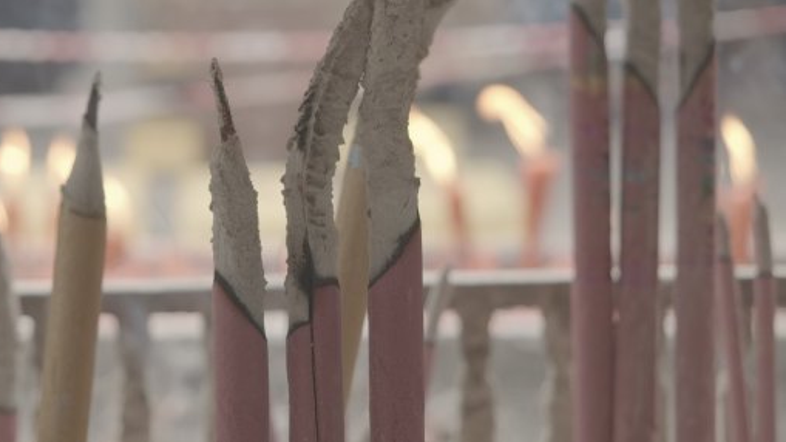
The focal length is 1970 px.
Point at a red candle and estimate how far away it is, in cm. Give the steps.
Position in the image: (530, 163)
Opposite edges: (510, 87), (542, 263)
Apparent size = √((542 - 510)² + (263 - 87)²) = 179 px
Real size ≈ 10.1 cm
Distance = focal length · real size / apparent size = 1970 · 10.1 / 179 = 111.2 cm
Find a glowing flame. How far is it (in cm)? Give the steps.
Position in the image: (433, 147)
Opposite edges: (413, 108), (451, 181)
Apparent size = √((451 - 413)² + (181 - 108)²) = 82 px
Real size ≈ 4.5 cm
Distance = focal length · real size / apparent size = 1970 · 4.5 / 82 = 108.1 cm
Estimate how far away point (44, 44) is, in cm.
155.9
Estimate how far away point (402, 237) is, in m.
0.37
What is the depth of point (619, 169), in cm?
44.8
